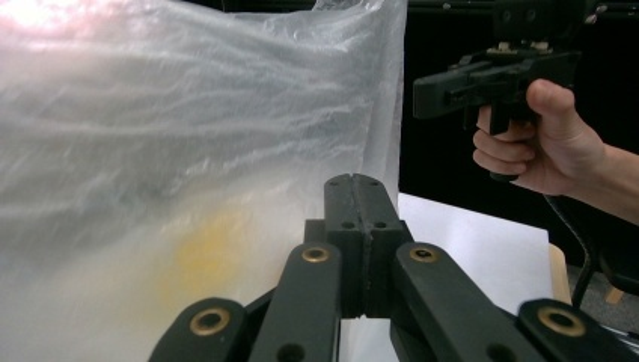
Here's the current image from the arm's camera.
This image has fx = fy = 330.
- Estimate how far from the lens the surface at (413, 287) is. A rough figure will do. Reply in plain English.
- Depth: 6 centimetres.
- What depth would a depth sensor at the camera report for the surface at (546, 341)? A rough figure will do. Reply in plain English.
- Roughly 5 centimetres.
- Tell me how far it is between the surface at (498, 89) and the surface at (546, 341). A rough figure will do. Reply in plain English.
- Best guess: 22 centimetres.
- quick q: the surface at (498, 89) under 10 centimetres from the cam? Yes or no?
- no
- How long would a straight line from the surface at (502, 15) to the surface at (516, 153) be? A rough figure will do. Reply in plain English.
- They're about 11 centimetres apart.
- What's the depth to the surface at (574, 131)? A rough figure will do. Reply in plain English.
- 25 centimetres from the camera.
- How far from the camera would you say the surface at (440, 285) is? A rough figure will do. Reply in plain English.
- Maybe 6 centimetres.
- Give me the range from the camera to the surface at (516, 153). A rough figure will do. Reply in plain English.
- The depth is 28 centimetres.
